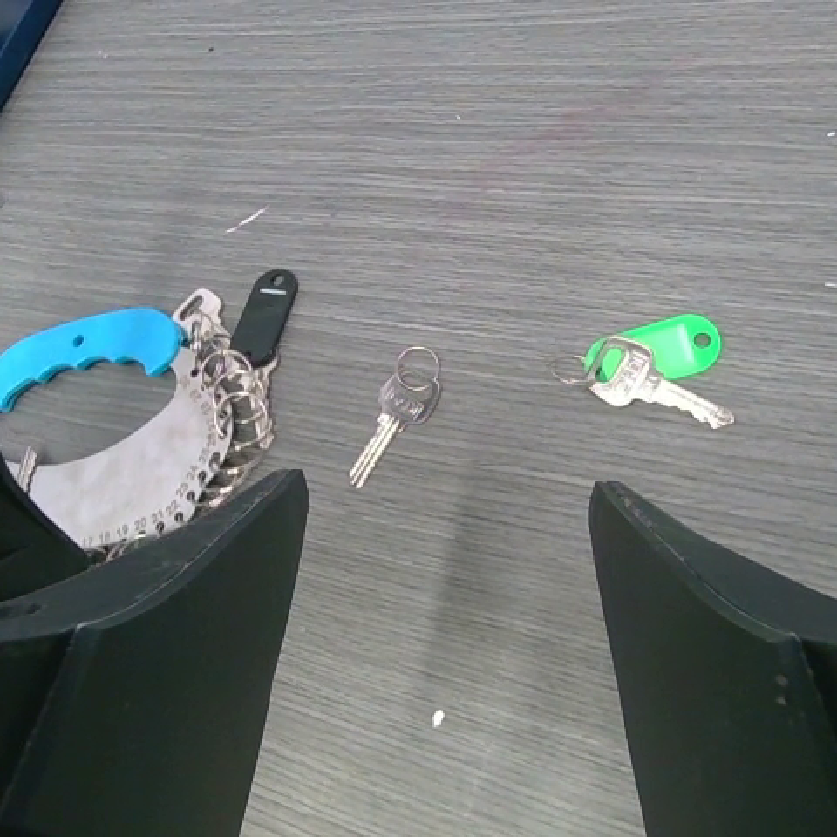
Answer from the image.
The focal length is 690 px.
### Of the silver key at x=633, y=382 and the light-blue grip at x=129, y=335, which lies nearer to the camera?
The silver key.

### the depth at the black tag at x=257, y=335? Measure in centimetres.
Approx. 30.1 centimetres.

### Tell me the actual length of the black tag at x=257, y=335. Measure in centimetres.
Approx. 4.5 centimetres.

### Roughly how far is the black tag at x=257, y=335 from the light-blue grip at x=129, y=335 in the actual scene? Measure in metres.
Approx. 0.068 metres.

